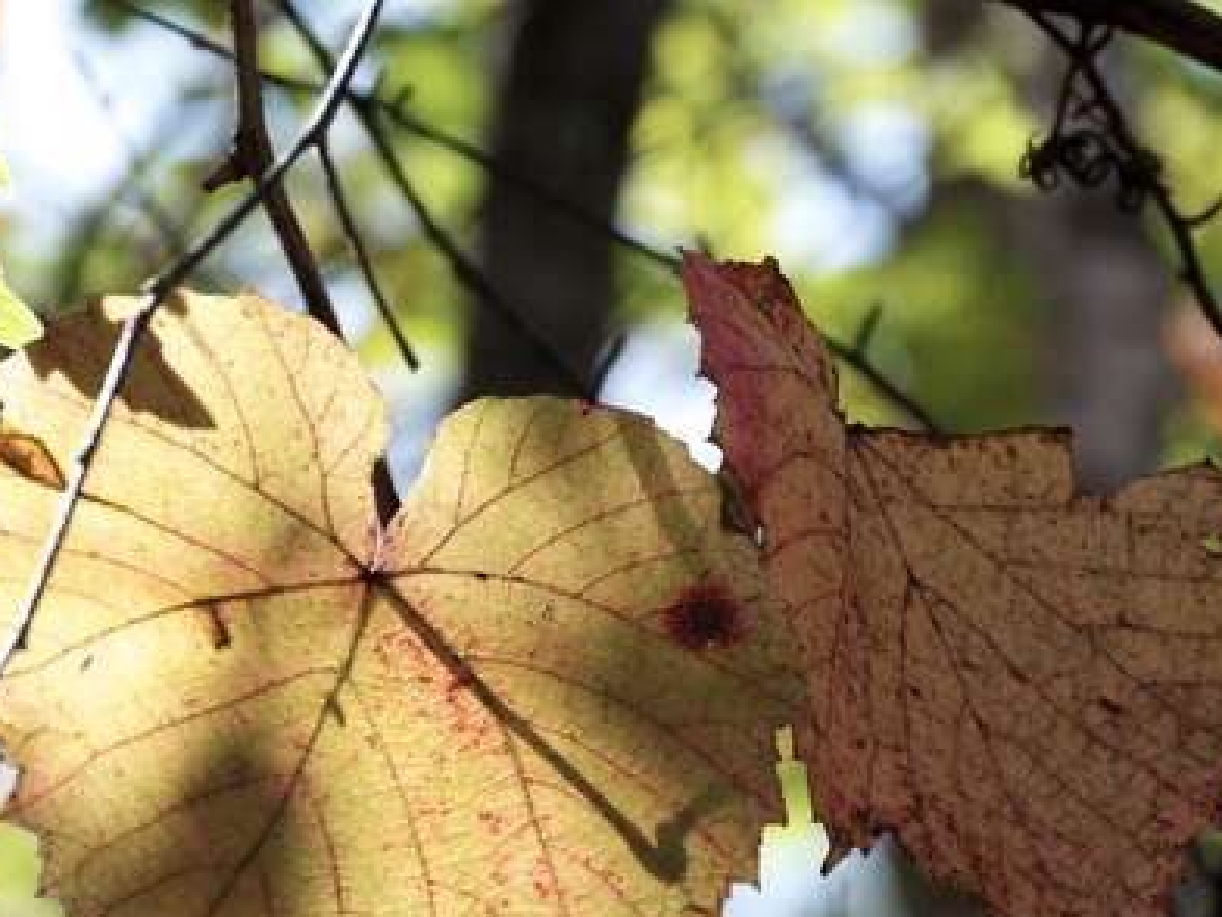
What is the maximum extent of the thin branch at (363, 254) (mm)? 35
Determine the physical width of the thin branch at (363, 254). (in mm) 2
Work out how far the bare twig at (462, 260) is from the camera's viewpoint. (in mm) 528
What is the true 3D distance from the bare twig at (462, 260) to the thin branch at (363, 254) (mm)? 70
